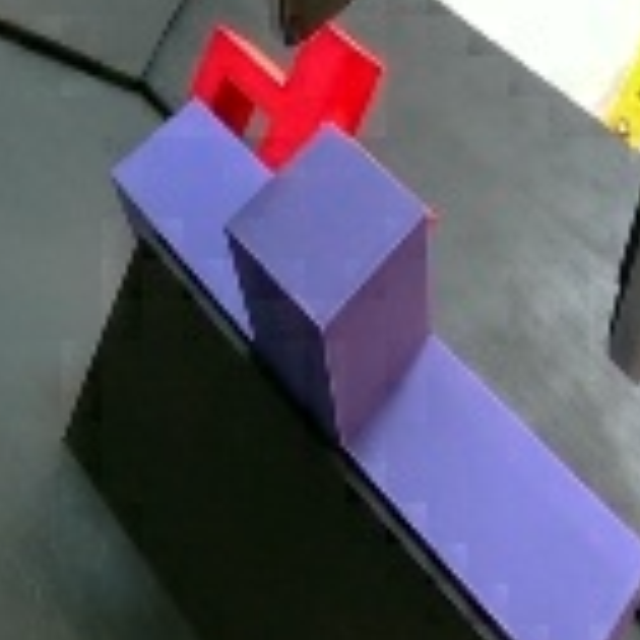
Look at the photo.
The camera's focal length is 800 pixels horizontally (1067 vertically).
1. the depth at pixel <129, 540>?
20.5 centimetres.
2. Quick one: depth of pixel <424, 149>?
49.8 centimetres.
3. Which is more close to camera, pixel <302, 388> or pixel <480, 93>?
Pixel <302, 388>.
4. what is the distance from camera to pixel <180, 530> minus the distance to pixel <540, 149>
-28.9 centimetres.
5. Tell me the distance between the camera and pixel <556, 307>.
43.1 centimetres.
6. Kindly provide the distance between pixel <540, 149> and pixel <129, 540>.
35.7 centimetres.
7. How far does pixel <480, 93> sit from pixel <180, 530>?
37.8 centimetres.
